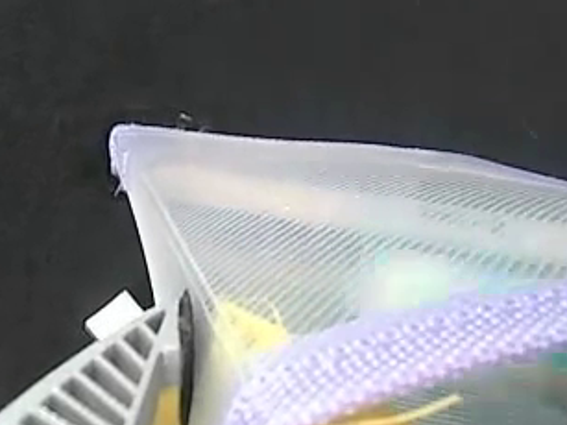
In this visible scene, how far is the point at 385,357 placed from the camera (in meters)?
0.10

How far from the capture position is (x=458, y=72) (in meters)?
0.32

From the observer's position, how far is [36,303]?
0.890 ft

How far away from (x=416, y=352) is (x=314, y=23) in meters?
0.23

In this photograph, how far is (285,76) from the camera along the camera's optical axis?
30.4cm

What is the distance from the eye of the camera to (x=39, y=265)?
0.898 feet

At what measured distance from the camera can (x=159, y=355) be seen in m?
0.12

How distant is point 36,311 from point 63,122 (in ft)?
0.21

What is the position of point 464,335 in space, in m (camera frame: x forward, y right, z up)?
(0.105, 0.023, -0.015)

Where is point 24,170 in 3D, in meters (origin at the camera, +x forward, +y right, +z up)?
(0.279, -0.086, 0.014)

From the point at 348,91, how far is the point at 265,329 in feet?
0.65

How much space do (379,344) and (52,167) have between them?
0.658 ft

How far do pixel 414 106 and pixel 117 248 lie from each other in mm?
121

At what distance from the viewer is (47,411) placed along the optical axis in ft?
0.34

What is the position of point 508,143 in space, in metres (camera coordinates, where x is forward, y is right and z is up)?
(0.317, 0.085, 0.026)

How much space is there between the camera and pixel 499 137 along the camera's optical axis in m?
0.32

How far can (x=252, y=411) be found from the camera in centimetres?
9.9
